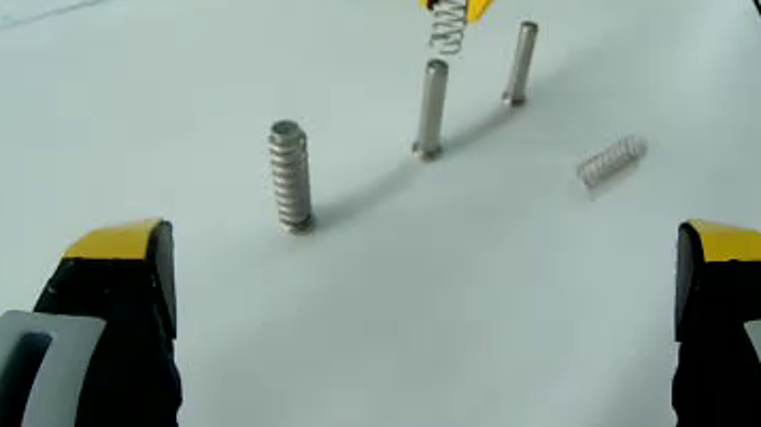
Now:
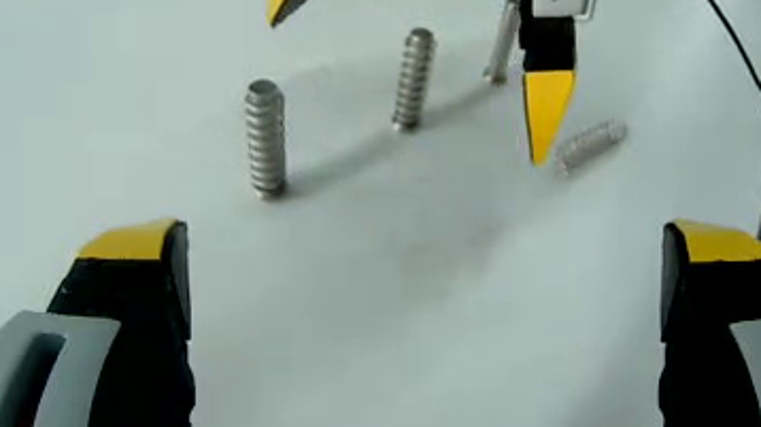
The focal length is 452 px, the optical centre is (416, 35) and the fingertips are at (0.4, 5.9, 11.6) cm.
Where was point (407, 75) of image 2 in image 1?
[426, 104]
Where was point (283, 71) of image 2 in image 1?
[305, 106]
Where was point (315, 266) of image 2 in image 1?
[341, 295]
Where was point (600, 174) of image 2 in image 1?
[620, 190]
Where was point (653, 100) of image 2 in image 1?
[671, 111]
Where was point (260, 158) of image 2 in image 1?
[286, 194]
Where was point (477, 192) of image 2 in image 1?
[499, 214]
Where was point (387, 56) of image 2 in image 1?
[407, 86]
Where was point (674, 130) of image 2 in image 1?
[692, 140]
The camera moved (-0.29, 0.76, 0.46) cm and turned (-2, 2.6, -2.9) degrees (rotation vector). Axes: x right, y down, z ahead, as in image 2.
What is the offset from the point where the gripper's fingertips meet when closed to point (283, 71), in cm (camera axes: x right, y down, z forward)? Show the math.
Same point in image 1: (305, 106)
Lens distortion: too large to triangulate
Depth by eye ≈ 27.3 cm
Right of the camera ≈ -8.3 cm
Down from the camera ≈ 2.3 cm
From the fingertips = (right, down, depth) - fingertips = (-8.3, 2.3, 27.3) - (0.4, 5.9, 11.6) = (-8.7, -3.6, 15.7) cm
Between the fingers? no
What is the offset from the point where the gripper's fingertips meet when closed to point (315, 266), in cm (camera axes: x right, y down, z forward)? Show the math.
Same point in image 1: (341, 295)
Lens distortion: too large to triangulate
Depth by eye ≈ 15.8 cm
Right of the camera ≈ -4.0 cm
Down from the camera ≈ 9.1 cm
From the fingertips = (right, down, depth) - fingertips = (-4.0, 9.1, 15.8) - (0.4, 5.9, 11.6) = (-4.4, 3.2, 4.2) cm
Between the fingers? no
